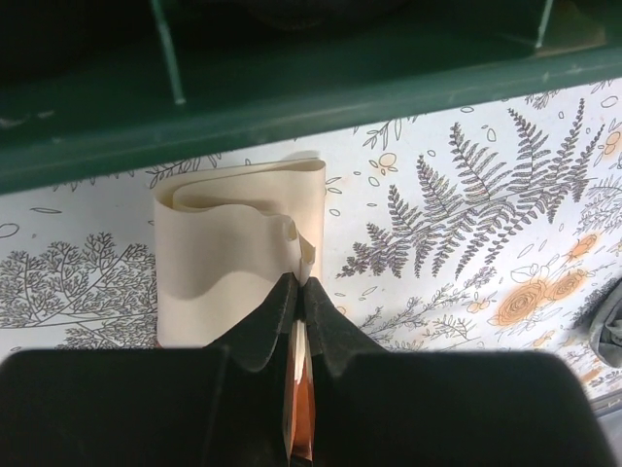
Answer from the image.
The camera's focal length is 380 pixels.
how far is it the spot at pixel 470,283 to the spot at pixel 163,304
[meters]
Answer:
roughly 0.181 m
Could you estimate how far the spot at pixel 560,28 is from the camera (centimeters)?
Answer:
roughly 6.6 cm
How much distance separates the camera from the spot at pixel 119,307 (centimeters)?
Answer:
roughly 16.2 cm
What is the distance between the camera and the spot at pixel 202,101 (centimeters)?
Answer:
roughly 5.0 cm
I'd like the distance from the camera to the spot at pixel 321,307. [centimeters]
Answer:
roughly 10.5 cm
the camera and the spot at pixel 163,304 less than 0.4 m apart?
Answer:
yes
